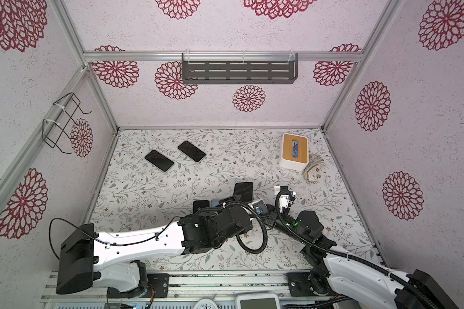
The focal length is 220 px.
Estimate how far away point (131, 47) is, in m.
0.924
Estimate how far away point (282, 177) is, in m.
1.043
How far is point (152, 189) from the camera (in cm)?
99.2
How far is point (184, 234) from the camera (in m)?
0.497
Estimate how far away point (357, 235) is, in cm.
87.5
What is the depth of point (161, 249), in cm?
48.2
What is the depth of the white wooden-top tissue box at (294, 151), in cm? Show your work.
True span ≈ 14.4 cm
Opposite edges: (279, 151), (308, 151)
Apparent span = 308 - 279 = 29 px
Distance from the camera = focal length × true span / apparent span = 220 × 14.4 / 29 = 109.2 cm
